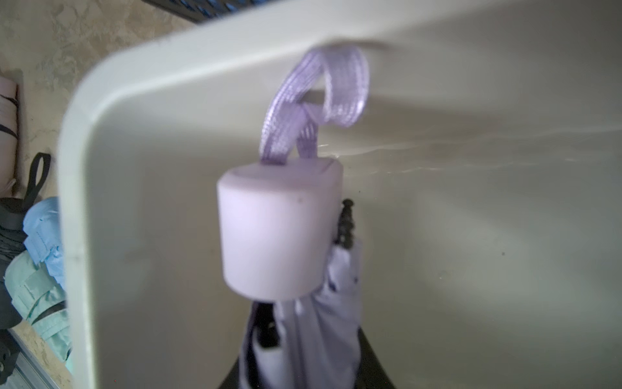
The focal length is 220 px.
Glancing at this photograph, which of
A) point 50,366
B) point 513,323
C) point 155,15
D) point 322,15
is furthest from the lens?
point 50,366

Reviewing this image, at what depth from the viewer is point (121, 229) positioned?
7.0 centimetres

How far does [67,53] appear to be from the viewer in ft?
0.919

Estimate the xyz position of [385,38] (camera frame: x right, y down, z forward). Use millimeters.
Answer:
(16, -30, 45)

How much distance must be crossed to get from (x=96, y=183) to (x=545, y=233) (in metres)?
0.245

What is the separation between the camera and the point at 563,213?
0.147 metres

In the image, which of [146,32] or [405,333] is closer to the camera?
[405,333]

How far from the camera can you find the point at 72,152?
0.218 feet

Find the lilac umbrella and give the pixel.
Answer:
(279, 232)

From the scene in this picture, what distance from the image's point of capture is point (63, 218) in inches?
2.76

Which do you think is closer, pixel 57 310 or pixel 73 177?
pixel 73 177

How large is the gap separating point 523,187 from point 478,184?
27 mm

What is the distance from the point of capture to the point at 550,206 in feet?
0.486

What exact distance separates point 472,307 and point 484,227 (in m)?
0.057

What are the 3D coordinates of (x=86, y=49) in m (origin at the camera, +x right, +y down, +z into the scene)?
(-0.275, -0.166, 0.271)

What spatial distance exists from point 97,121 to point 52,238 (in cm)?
28.0

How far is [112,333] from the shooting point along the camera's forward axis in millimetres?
71

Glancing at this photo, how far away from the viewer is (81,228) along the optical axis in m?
0.068
